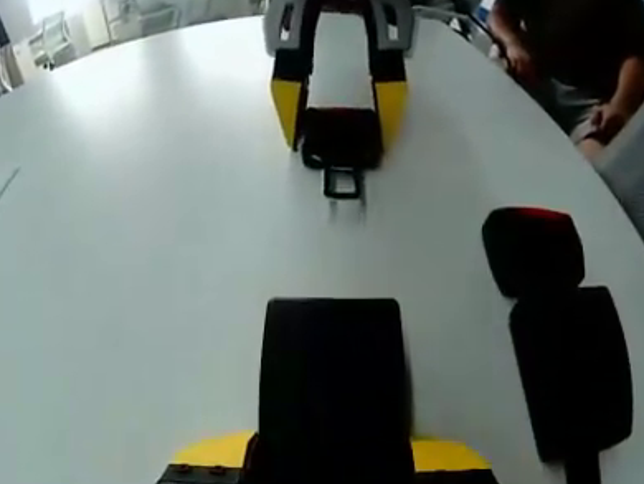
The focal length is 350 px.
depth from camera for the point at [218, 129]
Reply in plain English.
The point at [218, 129] is at a depth of 26 cm.
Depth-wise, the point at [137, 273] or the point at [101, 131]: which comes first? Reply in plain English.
In this photo, of the point at [137, 273] and the point at [101, 131], the one closer to the camera is the point at [137, 273].
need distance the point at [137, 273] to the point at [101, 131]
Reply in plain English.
The point at [137, 273] and the point at [101, 131] sit about 21 cm from each other.
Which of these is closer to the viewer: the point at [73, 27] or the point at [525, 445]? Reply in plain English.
In the depth comparison of the point at [73, 27] and the point at [525, 445], the closer one is the point at [525, 445].
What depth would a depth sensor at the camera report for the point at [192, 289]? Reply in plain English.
In camera coordinates, the point at [192, 289] has a depth of 16 cm.
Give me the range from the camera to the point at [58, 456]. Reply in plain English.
The depth of the point at [58, 456] is 10 cm.
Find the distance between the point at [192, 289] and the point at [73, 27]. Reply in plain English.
Straight-line distance, the point at [192, 289] to the point at [73, 27]: 428 cm.
